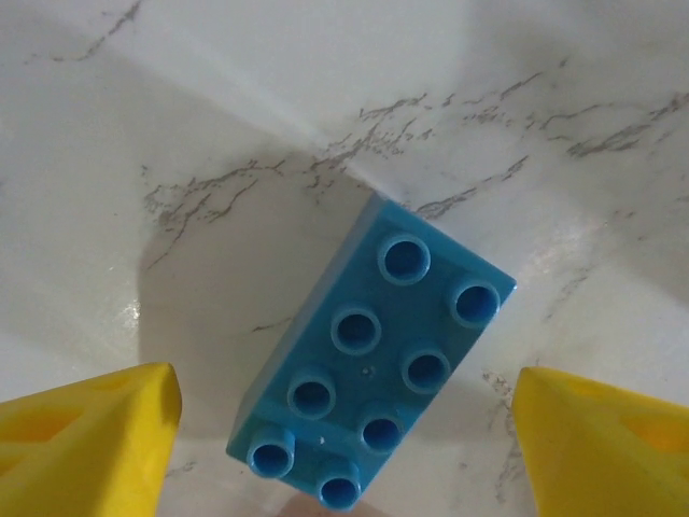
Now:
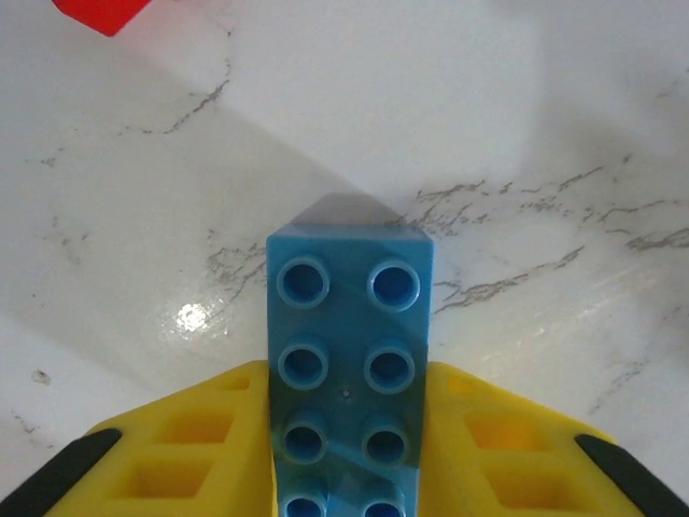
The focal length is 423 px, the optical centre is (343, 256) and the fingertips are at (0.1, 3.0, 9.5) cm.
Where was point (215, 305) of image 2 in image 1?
[157, 248]
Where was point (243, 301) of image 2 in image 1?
[187, 241]
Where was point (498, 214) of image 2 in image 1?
[443, 128]
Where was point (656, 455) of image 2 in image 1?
[602, 357]
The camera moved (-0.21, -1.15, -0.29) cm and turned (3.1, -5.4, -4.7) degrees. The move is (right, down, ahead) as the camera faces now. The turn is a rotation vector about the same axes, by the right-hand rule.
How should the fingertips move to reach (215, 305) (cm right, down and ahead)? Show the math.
Match in image 1: (157, 248)
Lens distortion: small
Without the rotation = (157, 248) rotated by (-3.1, 5.4, 4.7) degrees = (203, 258)
Parallax in y = 258 - 305 = -47 px
Pixels from centre = 258 - 256 = 2 px
Depth = (focal length × move down - pixels from centre × move ahead) / parallax = (423 × (-1.15) - 2 × (-0.29)) / (-47) = (-486.45 - (-0.58)) / (-47) = -485.87 / (-47) = 10.3 cm
Right of the camera = (x - centre x) × depth / focal length = (215 - 343) × 10.3 / 423 = -3.1 cm
Down from the camera = (y - centre y) × depth / focal length = (305 - 256) × 10.3 / 423 = 1.2 cm
From the fingertips = (right, down, depth) - fingertips = (-3.1, 1.2, 10.3) - (0.1, 3.0, 9.5) = (-3.2, -1.8, 0.8) cm
Between the fingers? maybe
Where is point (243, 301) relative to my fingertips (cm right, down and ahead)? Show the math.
Match in image 1: (187, 241)
Lens distortion: small
Without the rotation = (187, 241) rotated by (-3.1, 5.4, 4.7) degrees = (232, 253)
Parallax in y = 253 - 301 = -48 px
Pixels from centre = 253 - 256 = -3 px
Depth = (focal length × move down - pixels from centre × move ahead) / parallax = (423 × (-1.15) - (-3) × (-0.29)) / (-48) = (-486.45 - 0.87) / (-48) = -487.32 / (-48) = 10.2 cm
Right of the camera = (x - centre x) × depth / focal length = (243 - 343) × 10.2 / 423 = -2.4 cm
Down from the camera = (y - centre y) × depth / focal length = (301 - 256) × 10.2 / 423 = 1.1 cm
From the fingertips = (right, down, depth) - fingertips = (-2.4, 1.1, 10.2) - (0.1, 3.0, 9.5) = (-2.5, -1.9, 0.7) cm
Between the fingers? maybe
